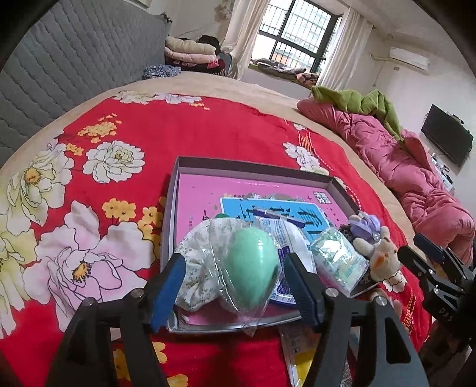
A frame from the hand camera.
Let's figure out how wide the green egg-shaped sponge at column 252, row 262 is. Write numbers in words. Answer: Four centimetres
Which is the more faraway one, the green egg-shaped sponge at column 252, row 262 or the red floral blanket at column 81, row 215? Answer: The red floral blanket
